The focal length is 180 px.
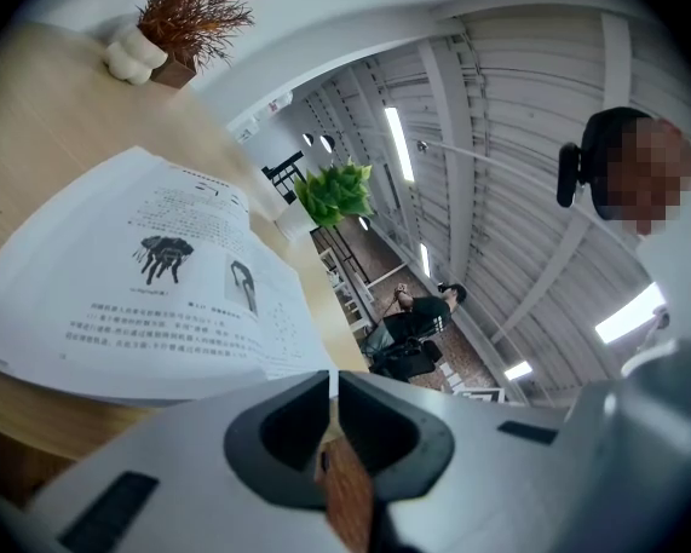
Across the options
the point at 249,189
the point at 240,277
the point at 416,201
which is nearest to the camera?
the point at 240,277

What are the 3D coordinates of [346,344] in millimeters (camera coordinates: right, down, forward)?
(4, 177, 458)

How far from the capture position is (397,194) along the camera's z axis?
147.60 inches

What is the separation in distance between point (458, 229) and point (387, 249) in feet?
6.32

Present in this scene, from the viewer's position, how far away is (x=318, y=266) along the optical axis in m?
0.71

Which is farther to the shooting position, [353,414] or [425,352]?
[425,352]

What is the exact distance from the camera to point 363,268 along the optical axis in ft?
14.41

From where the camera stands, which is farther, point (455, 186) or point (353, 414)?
point (455, 186)

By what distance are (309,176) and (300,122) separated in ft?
17.05

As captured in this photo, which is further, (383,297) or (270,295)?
(383,297)

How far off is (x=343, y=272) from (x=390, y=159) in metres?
2.83

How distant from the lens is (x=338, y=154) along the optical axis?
15.071ft

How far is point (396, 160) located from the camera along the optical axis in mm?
3250

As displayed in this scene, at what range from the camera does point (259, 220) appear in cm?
38.8

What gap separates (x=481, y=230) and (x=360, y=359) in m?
3.18

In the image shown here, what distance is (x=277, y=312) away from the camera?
0.23 meters

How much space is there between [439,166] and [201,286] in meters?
3.45

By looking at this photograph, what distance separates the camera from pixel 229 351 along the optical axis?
0.266 ft

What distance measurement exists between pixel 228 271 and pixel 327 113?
18.827ft

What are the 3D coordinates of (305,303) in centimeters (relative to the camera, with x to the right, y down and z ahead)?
(-7.6, 5.1, 33.9)

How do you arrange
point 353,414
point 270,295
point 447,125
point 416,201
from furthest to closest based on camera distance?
1. point 416,201
2. point 447,125
3. point 270,295
4. point 353,414

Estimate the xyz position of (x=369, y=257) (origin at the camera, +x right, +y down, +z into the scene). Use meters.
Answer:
(0.592, -0.475, 4.432)

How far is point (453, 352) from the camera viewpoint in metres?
3.78
